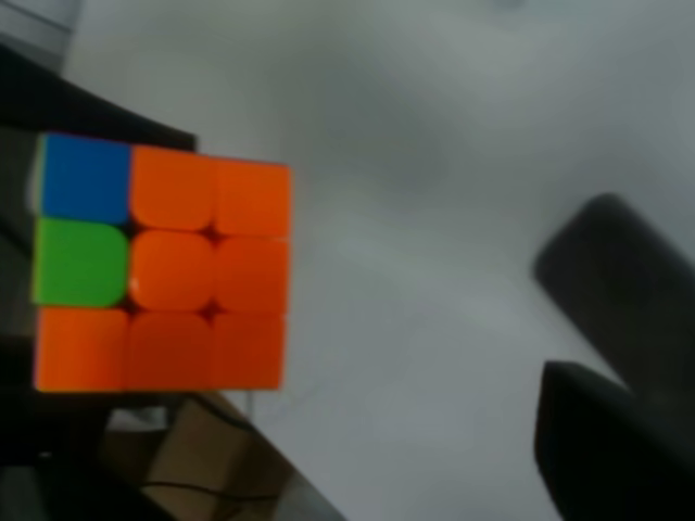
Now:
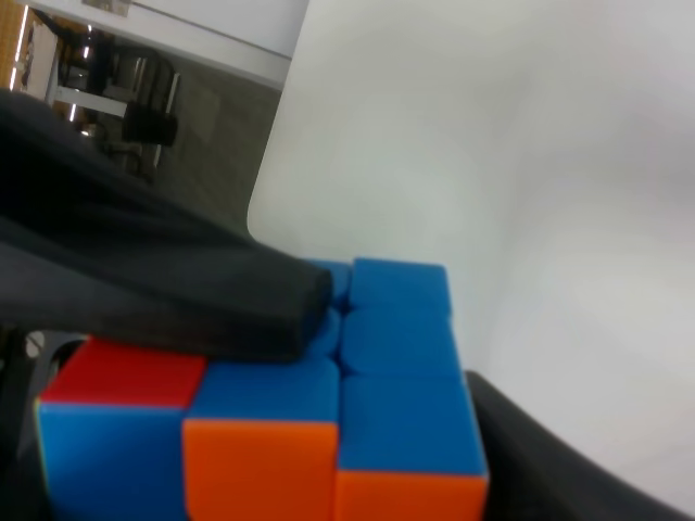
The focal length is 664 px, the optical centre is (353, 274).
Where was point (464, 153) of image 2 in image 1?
[276, 114]
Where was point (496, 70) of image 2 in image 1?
[305, 41]
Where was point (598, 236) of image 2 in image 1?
[392, 183]
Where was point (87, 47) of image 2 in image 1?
out of view
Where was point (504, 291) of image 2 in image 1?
[313, 234]
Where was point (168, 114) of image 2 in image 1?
out of view
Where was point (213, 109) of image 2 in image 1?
out of view
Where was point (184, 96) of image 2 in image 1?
out of view
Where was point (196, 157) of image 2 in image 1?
out of view
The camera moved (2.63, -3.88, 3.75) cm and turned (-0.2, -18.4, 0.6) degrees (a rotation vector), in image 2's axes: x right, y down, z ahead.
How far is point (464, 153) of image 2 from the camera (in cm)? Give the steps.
In image 1: (276, 114)
Lens distortion: small
Without the rotation = (276, 114) rotated by (0.2, 18.4, -0.6) degrees = (490, 109)
Parallax in y = 109 - 153 = -44 px
Pixels from centre = 109 - 274 = -165 px
Depth = (focal length * move down - pixels from centre * move ahead) / parallax = (664 * (-3.88) - (-165) * 3.75) / (-44) = (-2576.32 - (-618.75)) / (-44) = -1957.57 / (-44) = 44.5 cm
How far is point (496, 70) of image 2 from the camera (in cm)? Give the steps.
In image 1: (305, 41)
Lens distortion: small
Without the rotation = (305, 41) rotated by (0.2, 18.4, -0.6) degrees = (519, 31)
Parallax in y = 31 - 70 = -39 px
Pixels from centre = 31 - 274 = -243 px
Depth = (focal length * move down - pixels from centre * move ahead) / parallax = (664 * (-3.88) - (-243) * 3.75) / (-39) = (-2576.32 - (-911.25)) / (-39) = -1665.07 / (-39) = 42.7 cm
